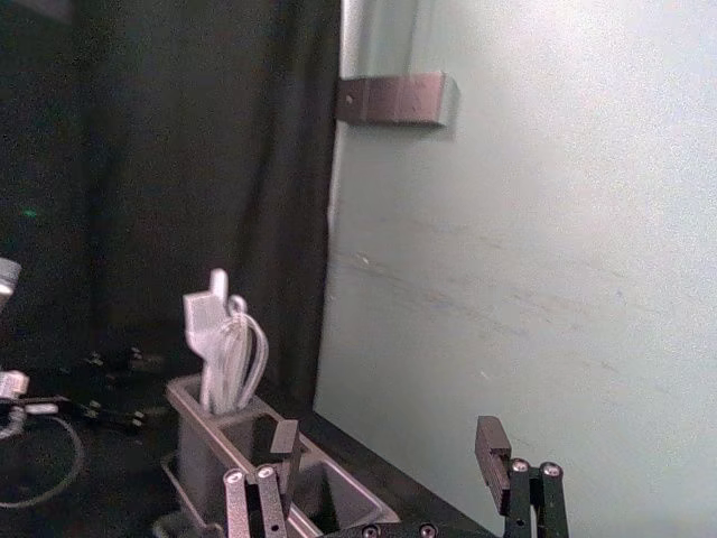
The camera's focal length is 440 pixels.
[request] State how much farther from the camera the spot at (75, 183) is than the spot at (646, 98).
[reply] 6.7 in
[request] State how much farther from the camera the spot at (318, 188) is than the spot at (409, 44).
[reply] 5.8 in
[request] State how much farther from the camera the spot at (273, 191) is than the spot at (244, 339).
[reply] 24.2 in
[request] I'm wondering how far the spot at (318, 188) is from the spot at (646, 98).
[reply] 25.0 in
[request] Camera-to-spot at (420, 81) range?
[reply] 31.9 in
